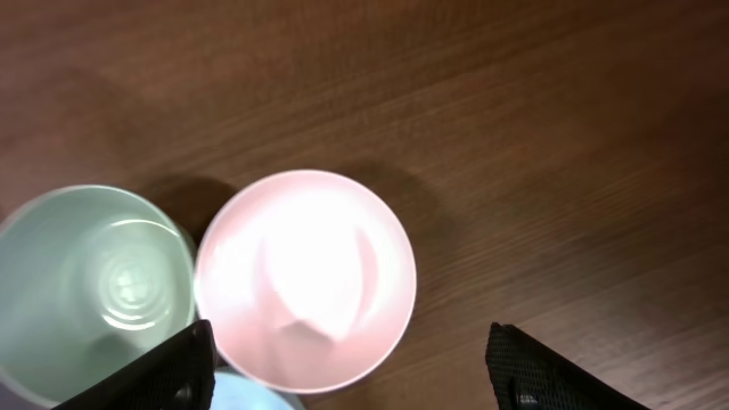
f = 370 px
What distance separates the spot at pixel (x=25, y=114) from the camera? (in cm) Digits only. 25
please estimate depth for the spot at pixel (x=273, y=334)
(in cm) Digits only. 23
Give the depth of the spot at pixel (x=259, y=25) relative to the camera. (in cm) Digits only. 26
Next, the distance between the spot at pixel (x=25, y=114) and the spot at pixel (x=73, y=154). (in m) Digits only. 0.04
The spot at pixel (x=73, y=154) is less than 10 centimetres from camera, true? No
